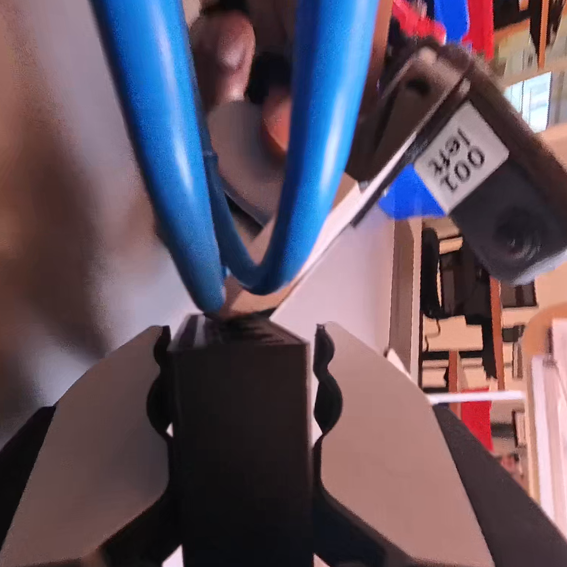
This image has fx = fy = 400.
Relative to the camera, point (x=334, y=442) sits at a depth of 0.079 m.
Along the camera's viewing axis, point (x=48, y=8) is 0.142 m out.
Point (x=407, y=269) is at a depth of 0.676 m.
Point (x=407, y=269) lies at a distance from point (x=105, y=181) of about 0.585 m.
